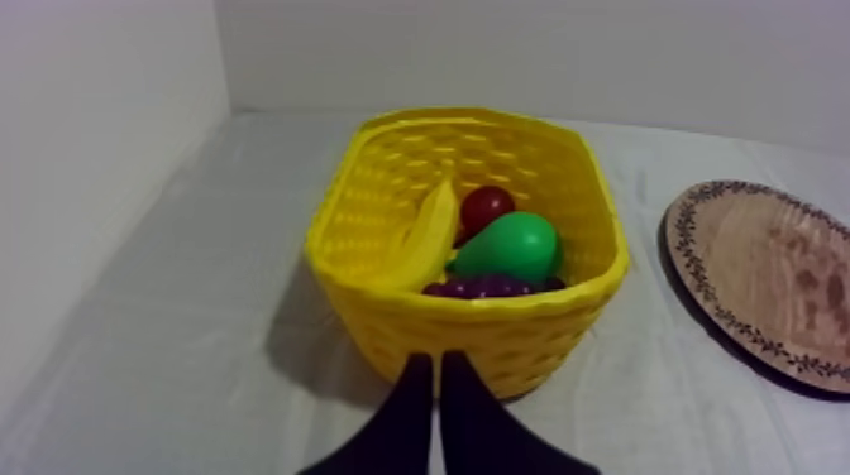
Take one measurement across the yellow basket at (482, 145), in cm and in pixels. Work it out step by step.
Physical size ≈ 17.8 cm
Opposite edges: (311, 225), (624, 273)
Apparent size = √((624 - 311)² + (273 - 225)²) = 317 px
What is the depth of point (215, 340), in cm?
34.0
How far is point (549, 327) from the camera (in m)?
0.238
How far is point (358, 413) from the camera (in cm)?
29.3
